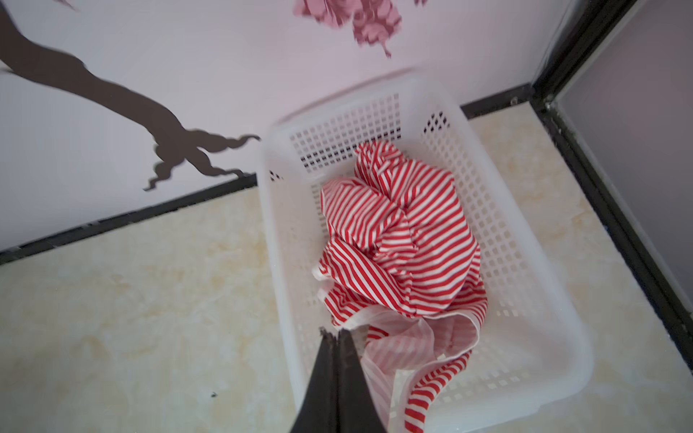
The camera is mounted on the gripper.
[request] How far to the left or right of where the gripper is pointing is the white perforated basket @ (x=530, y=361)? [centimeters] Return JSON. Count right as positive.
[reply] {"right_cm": 18}
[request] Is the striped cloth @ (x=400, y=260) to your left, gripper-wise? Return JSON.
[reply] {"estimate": false}
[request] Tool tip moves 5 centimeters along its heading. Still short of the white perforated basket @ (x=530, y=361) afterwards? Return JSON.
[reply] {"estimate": true}
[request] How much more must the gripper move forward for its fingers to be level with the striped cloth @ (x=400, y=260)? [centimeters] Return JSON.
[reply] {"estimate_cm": 18}
